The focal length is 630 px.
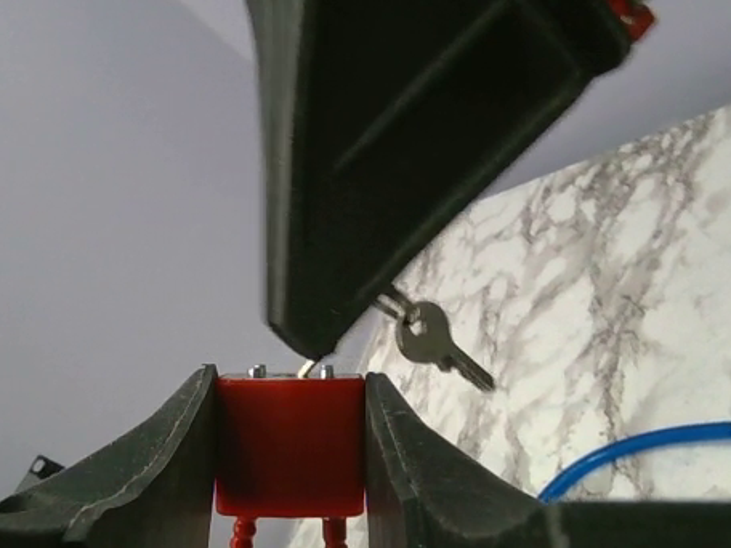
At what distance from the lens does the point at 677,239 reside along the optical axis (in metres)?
0.615

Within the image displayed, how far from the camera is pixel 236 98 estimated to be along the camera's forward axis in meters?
0.858

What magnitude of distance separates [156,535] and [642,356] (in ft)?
1.811

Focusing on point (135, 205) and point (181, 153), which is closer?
point (135, 205)

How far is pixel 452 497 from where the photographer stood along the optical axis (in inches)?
2.98

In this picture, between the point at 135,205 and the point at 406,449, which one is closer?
the point at 406,449

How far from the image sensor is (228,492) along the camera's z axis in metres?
0.131

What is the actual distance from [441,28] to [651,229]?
1.913ft

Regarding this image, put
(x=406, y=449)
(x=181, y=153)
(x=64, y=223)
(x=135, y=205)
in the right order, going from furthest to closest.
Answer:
(x=181, y=153)
(x=135, y=205)
(x=64, y=223)
(x=406, y=449)

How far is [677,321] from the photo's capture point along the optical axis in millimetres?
557

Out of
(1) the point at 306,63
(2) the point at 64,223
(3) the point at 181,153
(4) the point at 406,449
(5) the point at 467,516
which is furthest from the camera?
(3) the point at 181,153

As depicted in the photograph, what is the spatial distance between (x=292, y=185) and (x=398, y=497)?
0.215 ft

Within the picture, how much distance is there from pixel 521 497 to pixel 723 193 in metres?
0.625

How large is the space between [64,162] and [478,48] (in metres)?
0.666

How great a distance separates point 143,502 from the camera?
0.243 ft

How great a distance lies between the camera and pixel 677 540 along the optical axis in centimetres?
3.2

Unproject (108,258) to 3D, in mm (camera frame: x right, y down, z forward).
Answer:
(-292, -17, 695)

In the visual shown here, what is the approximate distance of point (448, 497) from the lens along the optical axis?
76 mm

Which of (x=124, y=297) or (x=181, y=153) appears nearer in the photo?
(x=124, y=297)

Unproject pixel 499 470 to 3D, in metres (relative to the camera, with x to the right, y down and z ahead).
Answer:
(0.126, 0.186, 0.593)

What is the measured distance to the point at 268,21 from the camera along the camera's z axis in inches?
5.15

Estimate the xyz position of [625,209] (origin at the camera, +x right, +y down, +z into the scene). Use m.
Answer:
(0.277, -0.068, 0.693)

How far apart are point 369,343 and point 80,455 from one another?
1.403 feet
